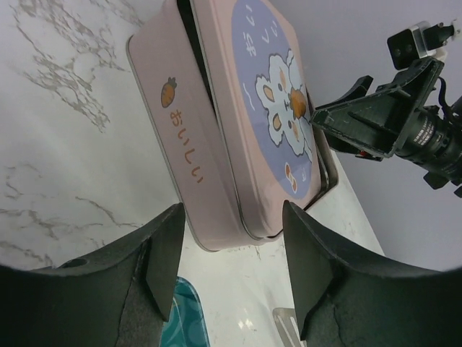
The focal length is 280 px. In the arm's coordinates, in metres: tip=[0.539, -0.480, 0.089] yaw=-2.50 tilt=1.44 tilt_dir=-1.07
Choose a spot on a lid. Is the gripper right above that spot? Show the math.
Lid: at (249, 43)
Where the gripper would land: (160, 234)
Error right in the image ≈ -0.003 m
Error up in the image ≈ 0.115 m
Image right, in the arm's axes = (cos(yaw), sin(yaw)) = (cos(-2.50), sin(-2.50)) = (-0.801, -0.598)
Image up, in the arm's axes = (-sin(yaw), cos(yaw)) = (0.598, -0.801)
Move = error right × image right + error up × image up = -0.003 × (-0.801, -0.598) + 0.115 × (0.598, -0.801) = (0.071, -0.090) m
Goal = tip + move = (0.539, -0.480) + (0.071, -0.090) = (0.610, -0.570) m
Distance to move = √(0.071² + (-0.090)²) = 0.115 m
Lined up (within 0.02 m)? 0.115 ≥ 0.02, so no
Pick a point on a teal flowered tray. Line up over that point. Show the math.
Teal flowered tray: at (185, 330)
Where the gripper would land: (160, 234)
Error right in the image ≈ 0.024 m
Error up in the image ≈ -0.057 m
Image right, in the arm's axes = (cos(yaw), sin(yaw)) = (cos(-2.50), sin(-2.50)) = (-0.801, -0.598)
Image up, in the arm's axes = (-sin(yaw), cos(yaw)) = (0.598, -0.801)
Move = error right × image right + error up × image up = 0.024 × (-0.801, -0.598) + (-0.057) × (0.598, -0.801) = (-0.053, 0.031) m
Goal = tip + move = (0.539, -0.480) + (-0.053, 0.031) = (0.486, -0.449) m
Distance to move = √((-0.053)² + 0.031²) = 0.061 m
Lined up to begin with (within 0.02 m)? 0.061 ≥ 0.02, so no
